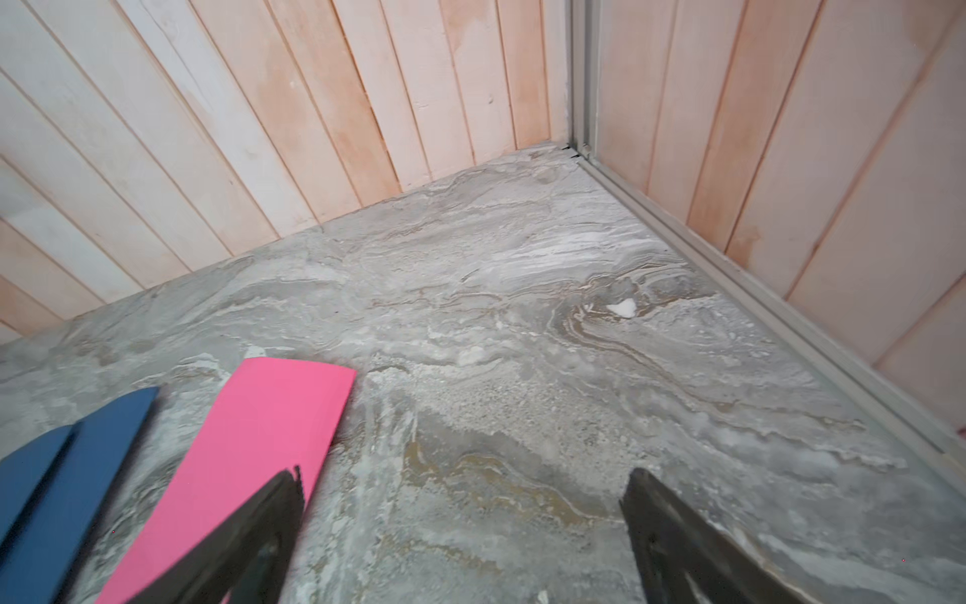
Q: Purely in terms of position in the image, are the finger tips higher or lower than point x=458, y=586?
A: higher
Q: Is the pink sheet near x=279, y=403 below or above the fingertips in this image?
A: above
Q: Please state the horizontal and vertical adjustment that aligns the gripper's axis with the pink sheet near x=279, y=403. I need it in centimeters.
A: left: 16.4 centimeters, down: 11.9 centimeters
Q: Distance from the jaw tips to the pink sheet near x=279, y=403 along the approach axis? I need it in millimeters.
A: 161 millimeters
